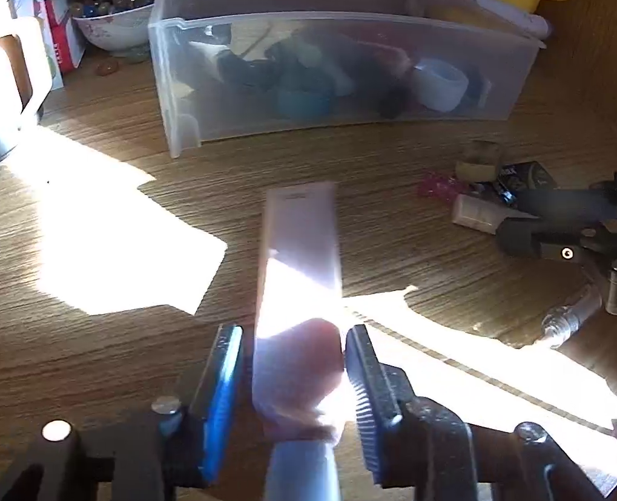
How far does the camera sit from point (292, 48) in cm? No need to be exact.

17

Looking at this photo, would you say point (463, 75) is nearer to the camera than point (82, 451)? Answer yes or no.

no

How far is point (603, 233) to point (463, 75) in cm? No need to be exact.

14

